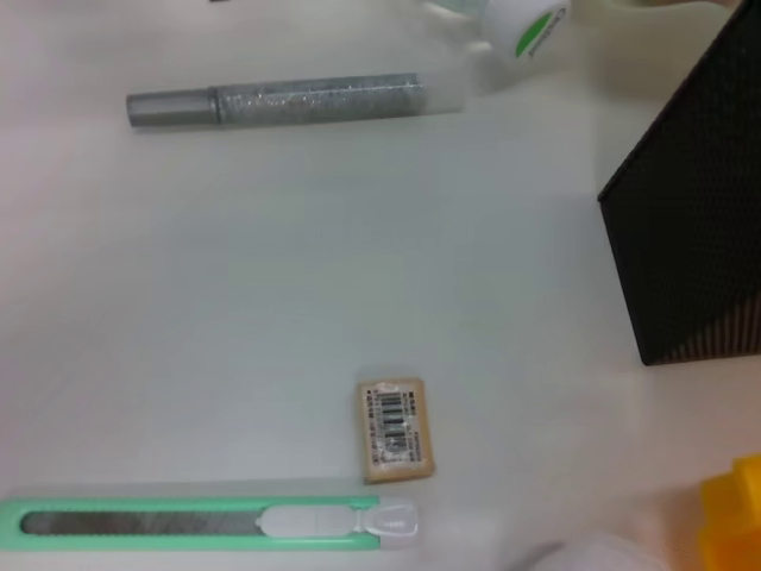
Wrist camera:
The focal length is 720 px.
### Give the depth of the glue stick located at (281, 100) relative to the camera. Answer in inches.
~11 inches

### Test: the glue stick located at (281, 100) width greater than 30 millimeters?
no

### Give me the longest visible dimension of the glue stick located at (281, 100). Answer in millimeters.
~133 millimeters

